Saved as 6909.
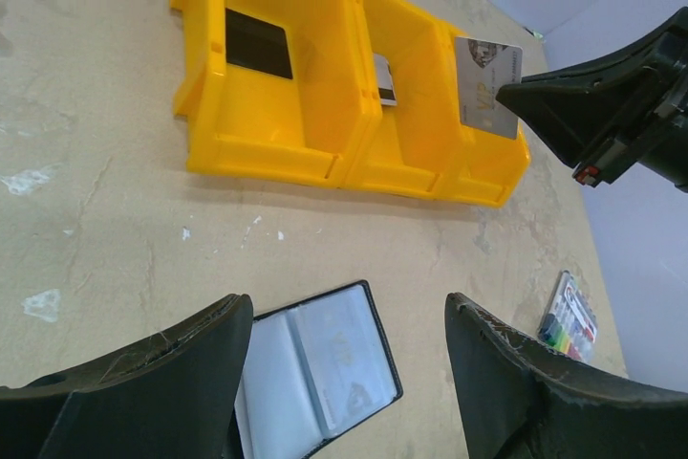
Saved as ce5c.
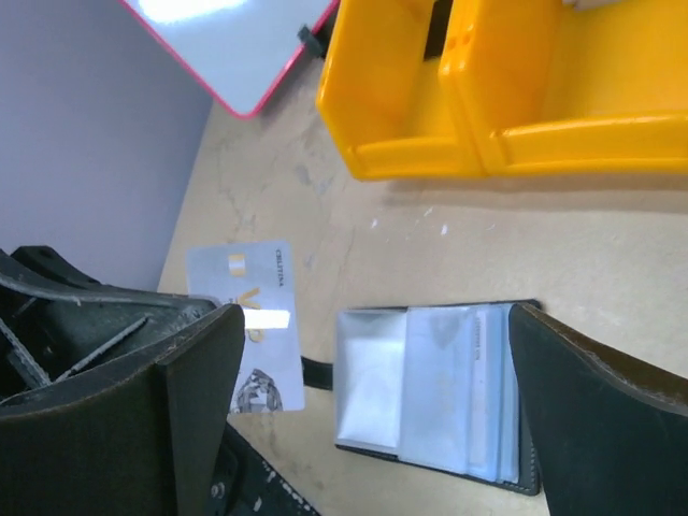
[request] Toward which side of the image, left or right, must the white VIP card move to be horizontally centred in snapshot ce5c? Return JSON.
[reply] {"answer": "right"}
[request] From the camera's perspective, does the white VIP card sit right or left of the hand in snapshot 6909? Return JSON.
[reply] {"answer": "right"}
